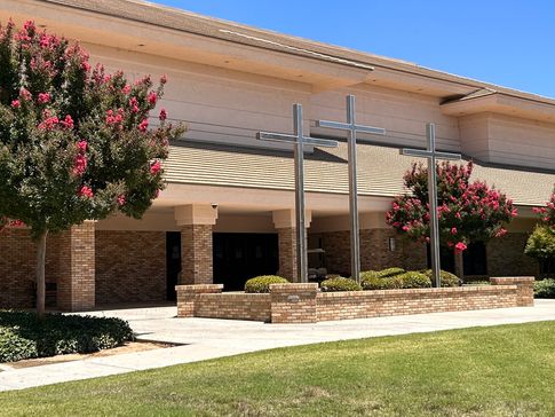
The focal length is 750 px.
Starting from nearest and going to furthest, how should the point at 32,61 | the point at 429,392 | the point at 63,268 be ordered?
the point at 429,392 < the point at 32,61 < the point at 63,268

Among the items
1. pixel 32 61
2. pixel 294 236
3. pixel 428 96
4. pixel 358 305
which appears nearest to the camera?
pixel 32 61

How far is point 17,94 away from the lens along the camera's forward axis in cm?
1467

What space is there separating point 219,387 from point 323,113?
84.0ft

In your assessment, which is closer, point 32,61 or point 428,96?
point 32,61

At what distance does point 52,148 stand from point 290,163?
1524 cm

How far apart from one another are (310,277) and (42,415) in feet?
71.2

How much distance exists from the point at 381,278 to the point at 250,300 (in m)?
4.66

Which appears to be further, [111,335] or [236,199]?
[236,199]

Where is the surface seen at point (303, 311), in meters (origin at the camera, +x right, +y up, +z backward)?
(0.61, -2.37, -17.35)

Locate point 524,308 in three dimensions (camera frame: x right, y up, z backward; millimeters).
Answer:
(7301, -2957, -22084)

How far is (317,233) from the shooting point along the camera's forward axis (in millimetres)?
32478

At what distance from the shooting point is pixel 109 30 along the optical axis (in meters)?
24.2

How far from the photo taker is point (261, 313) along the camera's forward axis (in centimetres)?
1824

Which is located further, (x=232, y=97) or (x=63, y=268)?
(x=232, y=97)

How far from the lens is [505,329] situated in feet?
45.1

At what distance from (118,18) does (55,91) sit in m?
10.2

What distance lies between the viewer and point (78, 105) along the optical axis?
589 inches

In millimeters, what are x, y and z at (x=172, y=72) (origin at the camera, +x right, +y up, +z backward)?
(-3771, 4860, -26980)

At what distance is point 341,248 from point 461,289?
10.3 m

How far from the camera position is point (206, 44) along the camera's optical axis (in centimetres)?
2626

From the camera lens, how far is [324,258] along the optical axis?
32006 millimetres

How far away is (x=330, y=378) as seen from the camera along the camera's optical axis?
9203 mm
